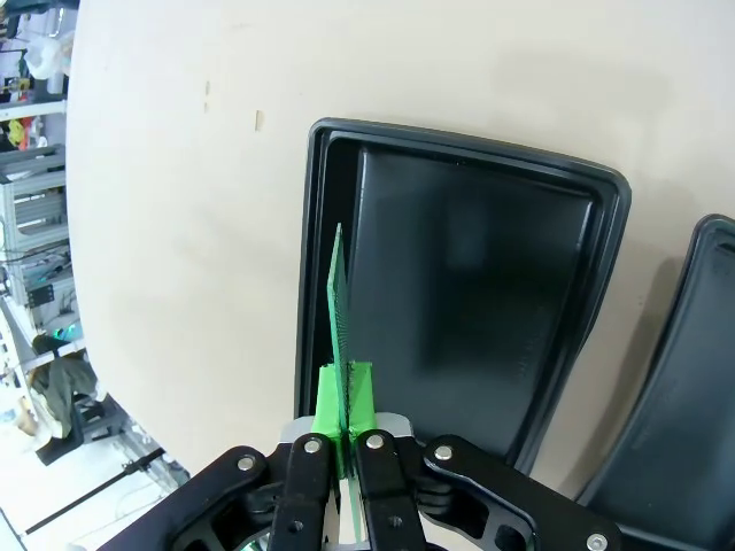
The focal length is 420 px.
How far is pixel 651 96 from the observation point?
0.425ft

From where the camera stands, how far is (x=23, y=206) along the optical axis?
5.858 feet

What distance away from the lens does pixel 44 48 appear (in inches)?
43.58

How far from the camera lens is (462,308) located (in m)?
0.201

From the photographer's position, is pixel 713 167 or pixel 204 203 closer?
pixel 713 167

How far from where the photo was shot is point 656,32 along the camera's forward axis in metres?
0.119

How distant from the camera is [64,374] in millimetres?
1982

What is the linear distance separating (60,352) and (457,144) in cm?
243.2

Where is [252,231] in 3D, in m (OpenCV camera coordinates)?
(-0.077, -0.035, 0.265)

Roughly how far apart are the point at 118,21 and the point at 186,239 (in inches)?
9.73

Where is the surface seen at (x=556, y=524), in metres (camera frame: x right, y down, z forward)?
(0.040, 0.052, 0.073)

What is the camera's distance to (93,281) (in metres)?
0.444

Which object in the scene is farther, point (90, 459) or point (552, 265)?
point (90, 459)

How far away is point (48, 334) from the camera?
2310mm

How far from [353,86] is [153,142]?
20.2 centimetres

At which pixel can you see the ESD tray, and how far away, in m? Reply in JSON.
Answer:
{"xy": [459, 156], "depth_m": 0.161}

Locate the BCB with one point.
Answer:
(338, 320)

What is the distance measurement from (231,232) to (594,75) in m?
0.239

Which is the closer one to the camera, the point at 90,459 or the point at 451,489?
the point at 451,489
